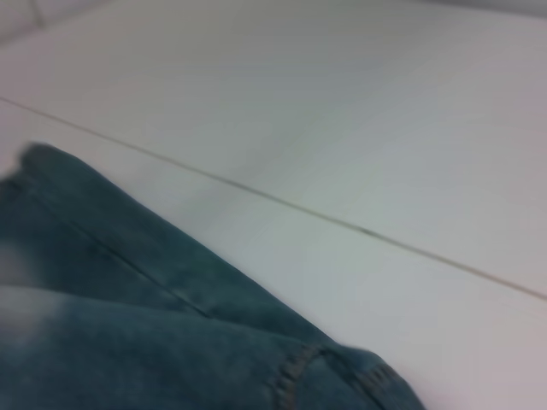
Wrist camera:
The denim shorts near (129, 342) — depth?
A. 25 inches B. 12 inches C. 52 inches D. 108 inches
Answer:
B
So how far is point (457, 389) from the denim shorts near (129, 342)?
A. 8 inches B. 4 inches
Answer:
A
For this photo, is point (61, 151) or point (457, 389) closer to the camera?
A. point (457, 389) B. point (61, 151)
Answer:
A
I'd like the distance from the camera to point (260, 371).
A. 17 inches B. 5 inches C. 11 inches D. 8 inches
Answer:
C
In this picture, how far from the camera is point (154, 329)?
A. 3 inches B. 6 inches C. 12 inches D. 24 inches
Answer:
C
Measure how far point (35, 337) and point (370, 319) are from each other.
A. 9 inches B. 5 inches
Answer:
A
